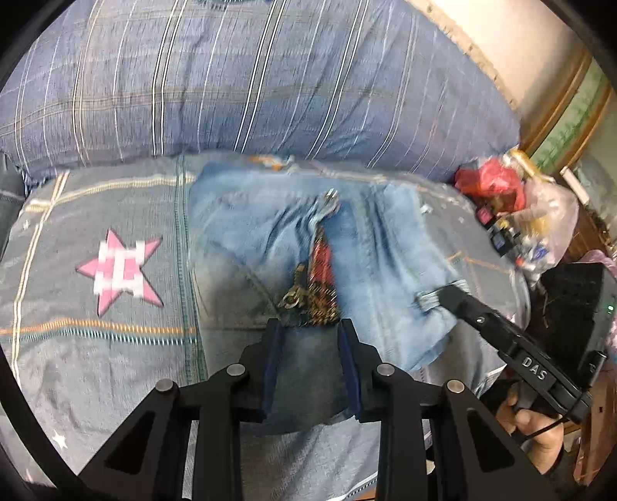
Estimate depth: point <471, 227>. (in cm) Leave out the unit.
45.4

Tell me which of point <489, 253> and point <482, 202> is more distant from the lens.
point <482, 202>

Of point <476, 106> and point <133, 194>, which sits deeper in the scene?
point <476, 106>

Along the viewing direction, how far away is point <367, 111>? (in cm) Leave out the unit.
38.9

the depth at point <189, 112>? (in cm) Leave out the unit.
27.6

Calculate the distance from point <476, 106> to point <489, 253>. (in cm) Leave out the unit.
47.7

